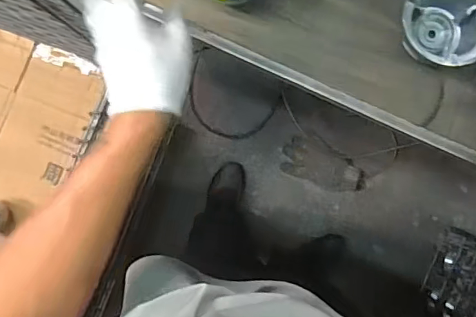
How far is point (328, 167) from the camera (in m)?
1.346
